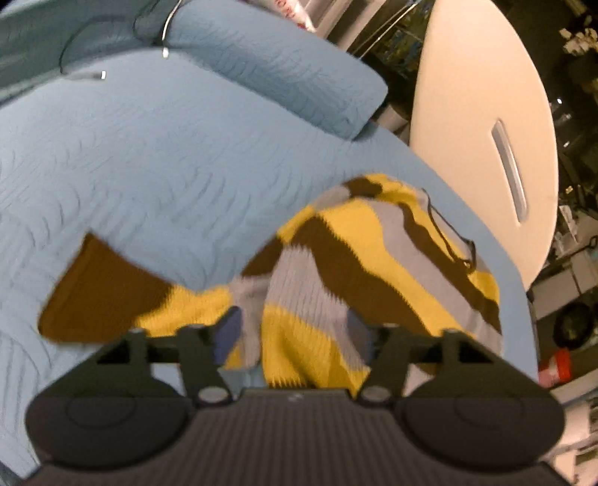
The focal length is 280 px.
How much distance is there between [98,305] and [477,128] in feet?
3.049

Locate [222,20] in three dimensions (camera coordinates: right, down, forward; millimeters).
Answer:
(-157, -489, 422)

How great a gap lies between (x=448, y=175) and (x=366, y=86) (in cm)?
45.5

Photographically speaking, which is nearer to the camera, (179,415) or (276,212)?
(179,415)

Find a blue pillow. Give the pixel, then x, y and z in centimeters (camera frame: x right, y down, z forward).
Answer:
(279,67), at (-3.4, -36.2, 46.3)

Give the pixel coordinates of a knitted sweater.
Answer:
[354,262]

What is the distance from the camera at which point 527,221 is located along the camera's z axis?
72.8 cm

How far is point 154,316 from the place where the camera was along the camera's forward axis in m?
0.186

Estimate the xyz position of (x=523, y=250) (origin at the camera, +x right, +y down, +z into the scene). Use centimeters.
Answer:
(86.1, -0.4, 79.8)

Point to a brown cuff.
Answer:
(101, 292)

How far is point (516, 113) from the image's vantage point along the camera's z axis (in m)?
0.542

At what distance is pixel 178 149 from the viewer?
294 millimetres

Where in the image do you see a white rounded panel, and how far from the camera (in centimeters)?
[478,131], 64.8 centimeters

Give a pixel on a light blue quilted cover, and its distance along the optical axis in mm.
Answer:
[148, 168], 260 mm

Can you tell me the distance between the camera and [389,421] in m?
0.050

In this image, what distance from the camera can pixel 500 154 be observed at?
653mm

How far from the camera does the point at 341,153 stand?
47.1cm

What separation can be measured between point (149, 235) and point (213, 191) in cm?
9.0

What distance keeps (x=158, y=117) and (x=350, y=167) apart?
0.316 meters

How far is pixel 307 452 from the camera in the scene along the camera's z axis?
0.140 ft

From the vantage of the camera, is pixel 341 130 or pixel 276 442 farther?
pixel 341 130

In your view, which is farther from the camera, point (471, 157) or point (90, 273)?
point (471, 157)
